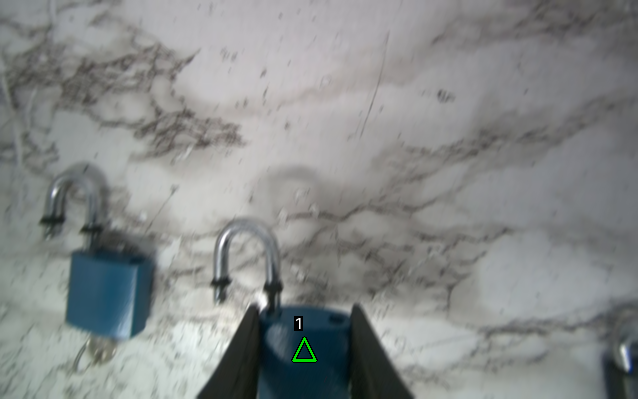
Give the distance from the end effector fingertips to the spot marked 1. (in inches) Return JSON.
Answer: {"result_in": 0.6}
